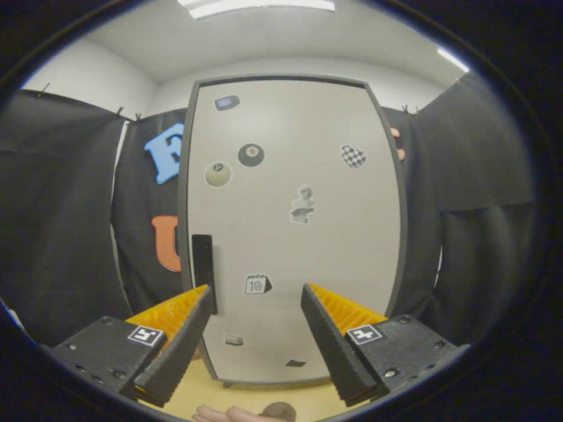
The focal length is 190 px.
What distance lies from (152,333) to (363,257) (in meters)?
0.320

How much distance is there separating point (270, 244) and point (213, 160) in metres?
0.191

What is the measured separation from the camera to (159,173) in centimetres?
82.5

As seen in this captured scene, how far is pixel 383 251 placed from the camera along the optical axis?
11.86 inches

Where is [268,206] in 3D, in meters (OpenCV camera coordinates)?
(-0.021, -0.008, 0.298)

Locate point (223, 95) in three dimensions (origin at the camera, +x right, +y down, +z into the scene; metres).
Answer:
(-0.111, -0.285, 0.314)

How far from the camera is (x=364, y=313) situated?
0.093 m

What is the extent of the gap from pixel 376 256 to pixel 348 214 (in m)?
0.104

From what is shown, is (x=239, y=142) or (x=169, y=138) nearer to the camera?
(x=239, y=142)

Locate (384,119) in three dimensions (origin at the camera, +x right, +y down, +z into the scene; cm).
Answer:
(23.8, -22.8, 32.0)

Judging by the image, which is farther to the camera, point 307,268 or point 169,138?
point 169,138

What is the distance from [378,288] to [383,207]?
173 millimetres

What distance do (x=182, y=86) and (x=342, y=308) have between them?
2191 mm

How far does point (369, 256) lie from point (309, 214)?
0.463ft

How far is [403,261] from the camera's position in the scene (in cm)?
30.2

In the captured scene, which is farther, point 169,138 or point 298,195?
point 169,138

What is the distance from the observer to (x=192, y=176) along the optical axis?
297 millimetres

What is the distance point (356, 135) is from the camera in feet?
1.037

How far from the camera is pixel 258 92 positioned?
0.316 m

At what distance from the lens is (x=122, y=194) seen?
0.777 metres

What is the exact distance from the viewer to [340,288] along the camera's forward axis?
0.961 feet
